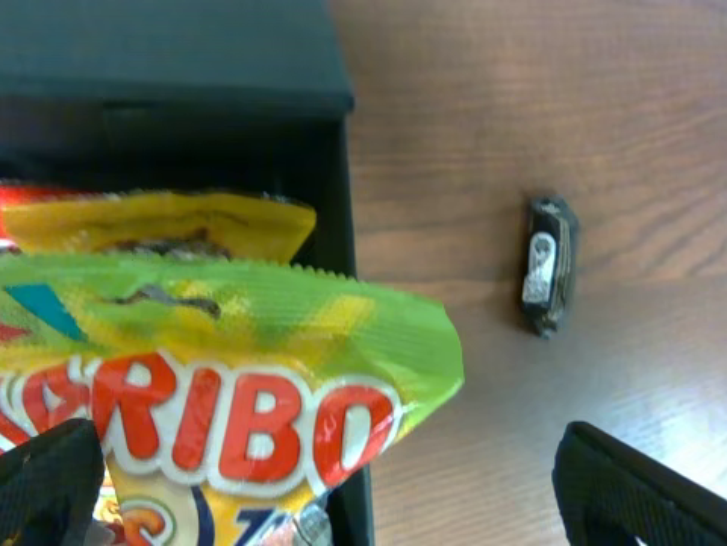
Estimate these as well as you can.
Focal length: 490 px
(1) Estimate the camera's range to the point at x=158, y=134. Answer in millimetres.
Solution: I'd say 166 millimetres.
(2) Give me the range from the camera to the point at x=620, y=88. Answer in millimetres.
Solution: It's about 339 millimetres away.
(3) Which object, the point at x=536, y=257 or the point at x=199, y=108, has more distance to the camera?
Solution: The point at x=536, y=257, I'd say.
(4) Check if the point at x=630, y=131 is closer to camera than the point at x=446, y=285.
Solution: No
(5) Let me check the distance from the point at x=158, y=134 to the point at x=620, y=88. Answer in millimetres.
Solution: I'd say 306 millimetres.
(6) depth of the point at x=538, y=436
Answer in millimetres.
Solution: 306 millimetres, roughly.
